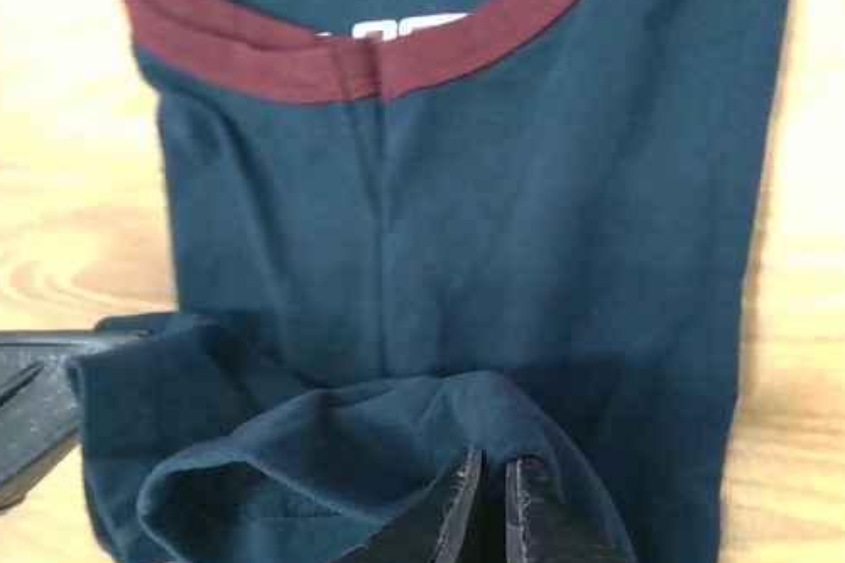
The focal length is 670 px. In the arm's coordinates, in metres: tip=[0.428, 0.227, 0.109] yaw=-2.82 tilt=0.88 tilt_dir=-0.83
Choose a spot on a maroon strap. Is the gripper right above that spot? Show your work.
Maroon strap: at (210, 38)
Spot straight below the gripper: (600, 416)
Error right in the image ≈ -0.148 m
Error up in the image ≈ 0.138 m
Image right, in the arm's axes = (cos(yaw), sin(yaw)) = (cos(-2.82), sin(-2.82)) = (-0.949, -0.316)
Image up, in the arm's axes = (-sin(yaw), cos(yaw)) = (0.316, -0.949)
Move = error right * image right + error up * image up = -0.148 * (-0.949, -0.316) + 0.138 * (0.316, -0.949) = (0.184, -0.084) m
Goal = tip + move = (0.428, 0.227) + (0.184, -0.084) = (0.612, 0.143) m
Length of the move = sqrt(0.184^2 + (-0.084)^2) = 0.202 m
Lined up (within 0.02 m)? 0.202 >= 0.02, so no
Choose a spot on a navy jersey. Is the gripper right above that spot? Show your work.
Navy jersey: at (462, 186)
Spot straight below the gripper: (600, 416)
Error right in the image ≈ -0.047 m
Error up in the image ≈ 0.075 m
Image right, in the arm's axes = (cos(yaw), sin(yaw)) = (cos(-2.82), sin(-2.82)) = (-0.949, -0.316)
Image up, in the arm's axes = (-sin(yaw), cos(yaw)) = (0.316, -0.949)
Move = error right * image right + error up * image up = -0.047 * (-0.949, -0.316) + 0.075 * (0.316, -0.949) = (0.068, -0.056) m
Goal = tip + move = (0.428, 0.227) + (0.068, -0.056) = (0.496, 0.171) m
Length of the move = sqrt(0.068^2 + (-0.056)^2) = 0.088 m
Lined up (within 0.02 m)? 0.088 >= 0.02, so no
